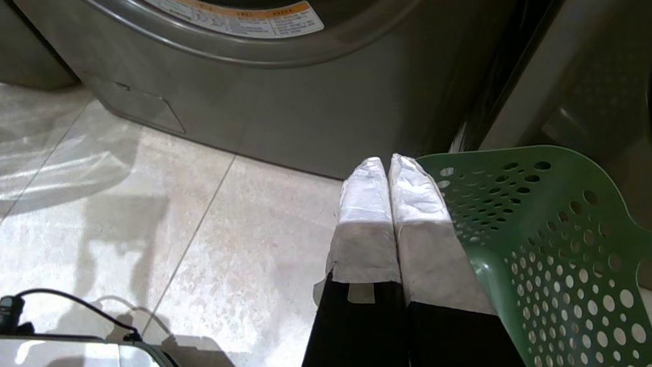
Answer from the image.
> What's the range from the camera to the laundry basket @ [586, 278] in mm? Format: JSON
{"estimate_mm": 523}
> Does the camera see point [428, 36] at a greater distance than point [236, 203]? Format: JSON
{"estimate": false}
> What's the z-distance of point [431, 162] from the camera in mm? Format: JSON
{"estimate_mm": 492}
